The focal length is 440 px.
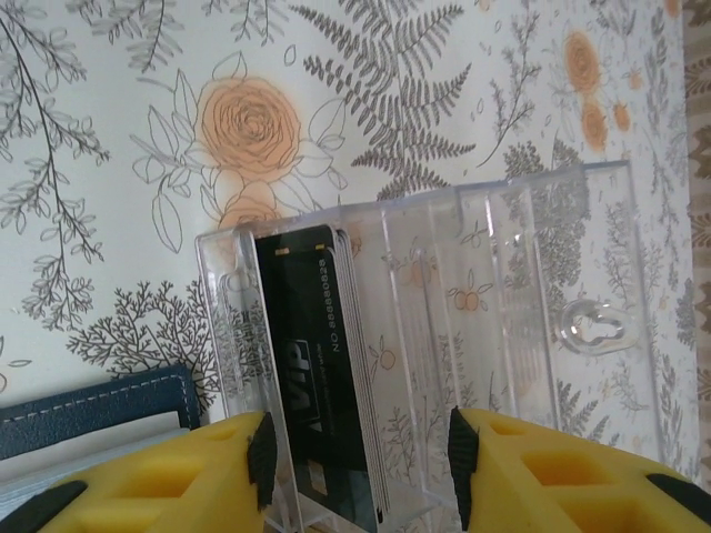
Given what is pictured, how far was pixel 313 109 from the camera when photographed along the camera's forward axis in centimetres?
18.0

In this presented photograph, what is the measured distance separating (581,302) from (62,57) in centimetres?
29.0

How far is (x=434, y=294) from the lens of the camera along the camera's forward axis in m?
0.211

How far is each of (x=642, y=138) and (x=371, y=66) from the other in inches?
9.71

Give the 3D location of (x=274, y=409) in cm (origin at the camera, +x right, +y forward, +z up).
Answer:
(-2.9, 14.8, -4.9)

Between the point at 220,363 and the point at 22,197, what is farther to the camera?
the point at 220,363

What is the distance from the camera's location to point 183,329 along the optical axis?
0.495ft

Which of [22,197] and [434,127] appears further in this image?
[434,127]

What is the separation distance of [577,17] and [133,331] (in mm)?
321

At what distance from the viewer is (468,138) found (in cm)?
22.7

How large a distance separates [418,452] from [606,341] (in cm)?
16.8

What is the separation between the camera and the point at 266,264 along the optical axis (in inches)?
5.72

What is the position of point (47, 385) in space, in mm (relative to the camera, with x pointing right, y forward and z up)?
(-94, 130, -36)

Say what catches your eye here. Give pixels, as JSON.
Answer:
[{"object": "clear plastic box", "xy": [479, 289]}]

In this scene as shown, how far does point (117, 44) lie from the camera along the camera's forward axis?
142 millimetres

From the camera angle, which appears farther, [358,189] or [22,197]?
[358,189]

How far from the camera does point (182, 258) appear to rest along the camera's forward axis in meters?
0.151

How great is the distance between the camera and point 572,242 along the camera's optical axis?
0.274 meters
